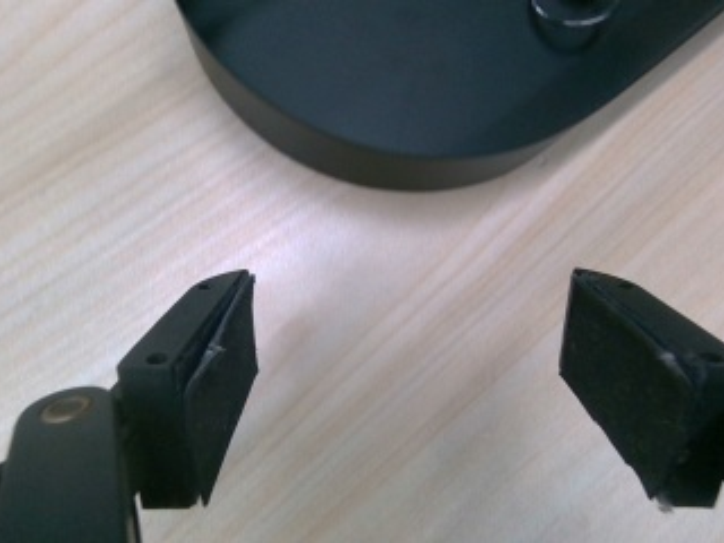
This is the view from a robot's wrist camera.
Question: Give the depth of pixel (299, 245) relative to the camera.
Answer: 153 mm

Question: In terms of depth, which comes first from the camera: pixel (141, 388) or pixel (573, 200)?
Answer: pixel (141, 388)

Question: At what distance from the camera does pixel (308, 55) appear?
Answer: 161 mm

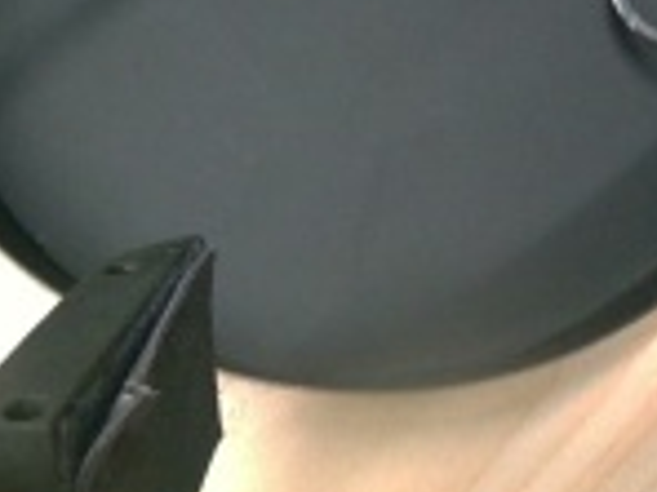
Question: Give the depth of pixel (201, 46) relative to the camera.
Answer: 171 mm

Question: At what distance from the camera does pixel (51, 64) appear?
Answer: 170 mm

